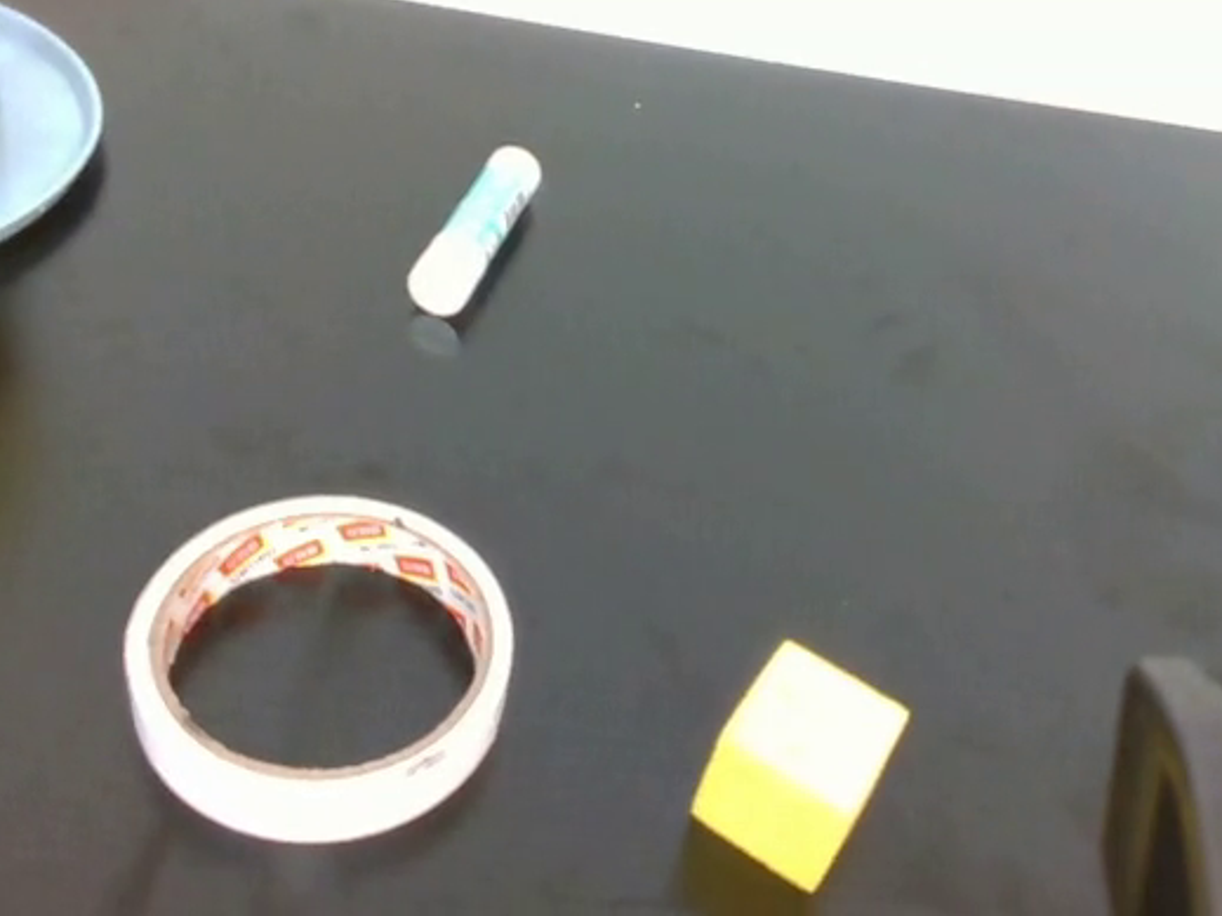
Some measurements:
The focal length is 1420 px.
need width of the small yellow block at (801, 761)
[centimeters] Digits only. 3.7
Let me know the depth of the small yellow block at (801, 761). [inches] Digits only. 13.2
